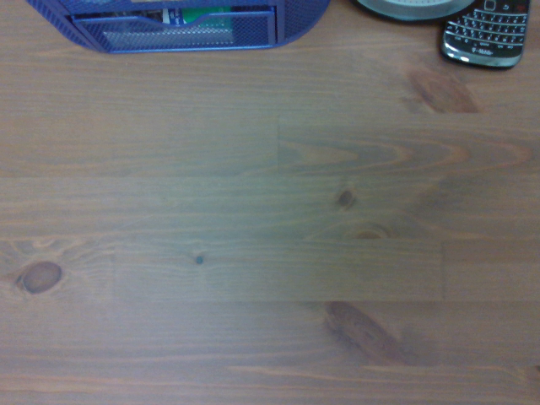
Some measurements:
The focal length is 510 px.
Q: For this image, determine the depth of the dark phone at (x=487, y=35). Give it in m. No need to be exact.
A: 0.33 m
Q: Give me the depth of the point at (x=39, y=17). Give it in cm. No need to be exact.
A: 34 cm
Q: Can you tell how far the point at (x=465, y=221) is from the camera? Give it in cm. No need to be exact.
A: 33 cm
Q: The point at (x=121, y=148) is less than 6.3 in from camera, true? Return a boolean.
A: false
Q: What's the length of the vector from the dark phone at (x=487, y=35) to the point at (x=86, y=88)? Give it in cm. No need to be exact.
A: 26 cm
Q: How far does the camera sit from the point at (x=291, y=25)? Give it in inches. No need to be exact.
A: 13 in
